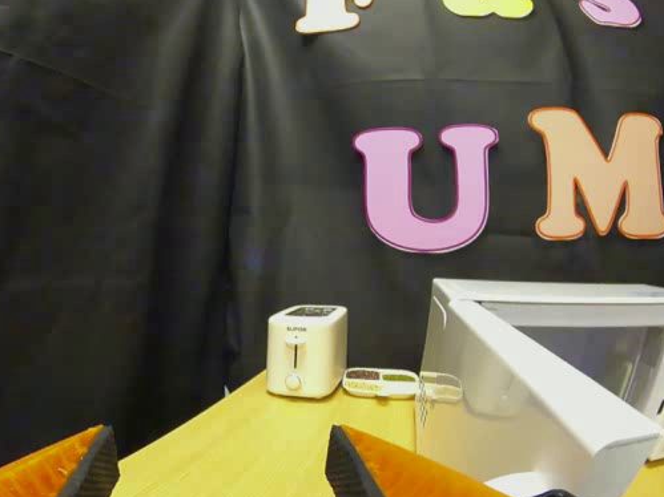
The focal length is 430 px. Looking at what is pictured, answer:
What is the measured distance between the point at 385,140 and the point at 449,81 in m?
0.217

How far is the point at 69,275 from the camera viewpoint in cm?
52.2

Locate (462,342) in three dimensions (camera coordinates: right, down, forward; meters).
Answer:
(0.123, 0.094, 0.370)

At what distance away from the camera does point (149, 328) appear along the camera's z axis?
698 mm

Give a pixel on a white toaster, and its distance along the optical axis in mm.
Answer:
[306,351], 715 mm

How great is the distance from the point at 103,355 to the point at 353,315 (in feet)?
1.796

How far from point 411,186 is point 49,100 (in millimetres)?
711

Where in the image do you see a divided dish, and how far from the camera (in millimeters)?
[382, 380], 807 millimeters

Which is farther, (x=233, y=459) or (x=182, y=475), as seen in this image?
(x=233, y=459)

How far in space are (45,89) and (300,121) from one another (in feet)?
1.992

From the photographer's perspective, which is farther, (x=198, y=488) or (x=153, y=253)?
(x=153, y=253)

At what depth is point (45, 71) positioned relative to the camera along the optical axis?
0.463 meters

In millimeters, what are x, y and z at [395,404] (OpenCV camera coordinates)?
(129, 315, 721)

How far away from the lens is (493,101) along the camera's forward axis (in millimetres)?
834

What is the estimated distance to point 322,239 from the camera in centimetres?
95.9

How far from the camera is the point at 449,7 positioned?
0.873 m

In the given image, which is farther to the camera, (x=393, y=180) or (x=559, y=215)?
(x=393, y=180)

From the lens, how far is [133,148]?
0.649 m

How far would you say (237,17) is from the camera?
1.031m
